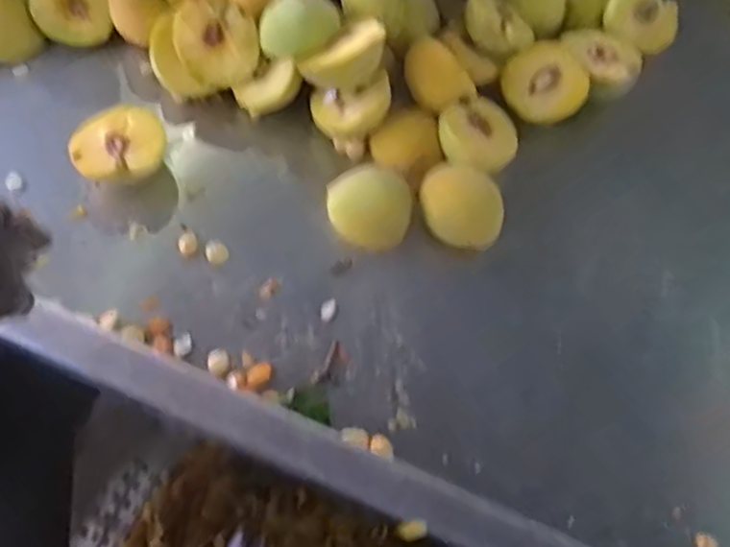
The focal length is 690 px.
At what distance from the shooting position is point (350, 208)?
0.480 m

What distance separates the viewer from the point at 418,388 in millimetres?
440

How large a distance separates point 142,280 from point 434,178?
21.2 cm

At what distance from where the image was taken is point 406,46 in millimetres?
532

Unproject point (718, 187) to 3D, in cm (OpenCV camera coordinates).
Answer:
(30.7, -7.5, 59.6)

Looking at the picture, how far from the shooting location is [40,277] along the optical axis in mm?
466

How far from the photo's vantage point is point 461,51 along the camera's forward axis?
0.530 meters

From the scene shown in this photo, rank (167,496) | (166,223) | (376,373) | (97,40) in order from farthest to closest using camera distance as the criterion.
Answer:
1. (167,496)
2. (97,40)
3. (166,223)
4. (376,373)

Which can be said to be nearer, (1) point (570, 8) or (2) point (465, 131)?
(2) point (465, 131)

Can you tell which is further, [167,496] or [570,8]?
[167,496]

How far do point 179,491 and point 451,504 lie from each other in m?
0.437

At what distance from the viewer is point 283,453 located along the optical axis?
36.2 cm

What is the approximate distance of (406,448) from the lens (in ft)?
1.346

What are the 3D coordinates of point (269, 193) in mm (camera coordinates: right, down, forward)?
(-70, -59, 501)

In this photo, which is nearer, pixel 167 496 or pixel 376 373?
pixel 376 373

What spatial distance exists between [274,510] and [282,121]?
1.275 feet

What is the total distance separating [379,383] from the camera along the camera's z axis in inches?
17.08

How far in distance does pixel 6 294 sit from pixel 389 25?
13.25 inches

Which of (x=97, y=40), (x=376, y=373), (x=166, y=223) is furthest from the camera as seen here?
(x=97, y=40)

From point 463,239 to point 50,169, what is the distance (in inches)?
11.99

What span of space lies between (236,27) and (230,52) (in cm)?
1.9

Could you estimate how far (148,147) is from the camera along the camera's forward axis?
1.567 feet

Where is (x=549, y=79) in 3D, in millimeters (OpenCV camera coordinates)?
(142, -149, 526)
